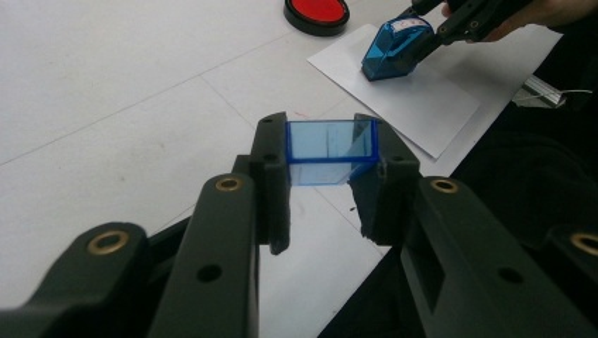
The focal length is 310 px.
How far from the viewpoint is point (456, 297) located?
60 mm

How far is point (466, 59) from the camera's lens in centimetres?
34.0

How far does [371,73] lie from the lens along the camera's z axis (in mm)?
279

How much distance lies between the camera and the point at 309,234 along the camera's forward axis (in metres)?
0.200

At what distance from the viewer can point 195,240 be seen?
0.203 feet

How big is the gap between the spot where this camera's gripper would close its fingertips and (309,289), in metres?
0.107

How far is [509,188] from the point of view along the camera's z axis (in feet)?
0.882

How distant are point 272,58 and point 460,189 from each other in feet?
0.770

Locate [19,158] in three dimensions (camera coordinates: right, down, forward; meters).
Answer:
(-0.172, -0.007, 0.186)

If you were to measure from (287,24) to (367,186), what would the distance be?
0.260 meters

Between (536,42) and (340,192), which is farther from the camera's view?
(536,42)

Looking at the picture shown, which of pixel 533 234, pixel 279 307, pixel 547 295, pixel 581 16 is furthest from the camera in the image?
pixel 581 16

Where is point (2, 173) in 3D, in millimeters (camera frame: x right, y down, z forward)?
(-175, 3, 179)

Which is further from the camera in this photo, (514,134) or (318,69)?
(514,134)

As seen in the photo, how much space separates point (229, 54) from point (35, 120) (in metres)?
0.149

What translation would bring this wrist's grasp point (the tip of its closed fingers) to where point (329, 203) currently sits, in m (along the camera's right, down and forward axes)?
(0.016, 0.029, 0.107)

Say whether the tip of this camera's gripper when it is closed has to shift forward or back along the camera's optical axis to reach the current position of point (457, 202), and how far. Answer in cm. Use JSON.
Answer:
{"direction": "back", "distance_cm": 3.3}

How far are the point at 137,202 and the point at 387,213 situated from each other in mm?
158

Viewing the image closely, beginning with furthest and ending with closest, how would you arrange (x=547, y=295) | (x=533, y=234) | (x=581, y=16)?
(x=581, y=16) → (x=533, y=234) → (x=547, y=295)

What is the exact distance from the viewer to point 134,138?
0.685 feet

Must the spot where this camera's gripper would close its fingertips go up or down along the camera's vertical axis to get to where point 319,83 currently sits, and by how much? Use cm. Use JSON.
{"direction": "up", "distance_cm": 7.2}

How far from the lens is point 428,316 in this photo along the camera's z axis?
7.2cm

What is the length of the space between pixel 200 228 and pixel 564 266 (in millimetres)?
74

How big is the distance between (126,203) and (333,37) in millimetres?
246

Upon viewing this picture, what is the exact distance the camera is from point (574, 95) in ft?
2.562

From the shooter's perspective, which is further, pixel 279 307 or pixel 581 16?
pixel 581 16

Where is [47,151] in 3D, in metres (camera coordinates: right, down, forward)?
(-0.159, -0.011, 0.192)
